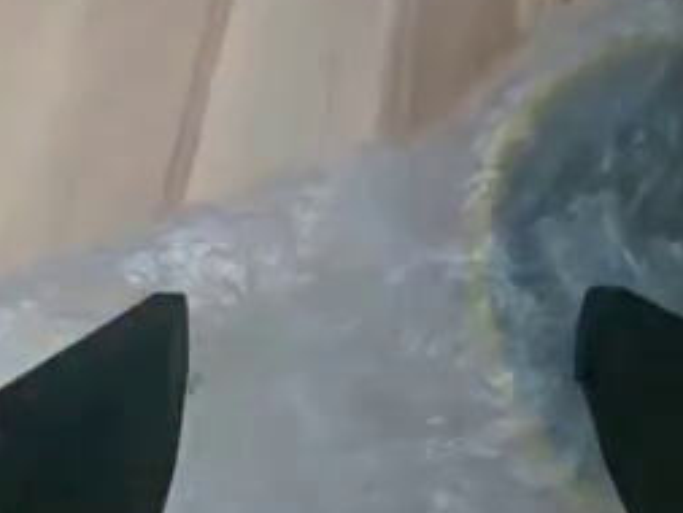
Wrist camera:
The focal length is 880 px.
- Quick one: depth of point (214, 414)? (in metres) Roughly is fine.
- Somewhere near 0.21m.
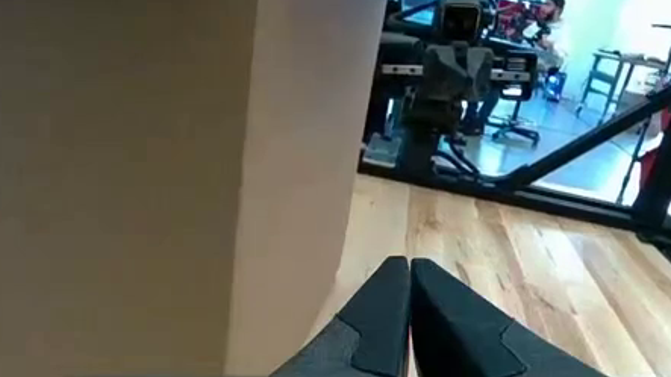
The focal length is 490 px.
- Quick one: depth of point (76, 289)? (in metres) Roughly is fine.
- Somewhere near 0.20m.
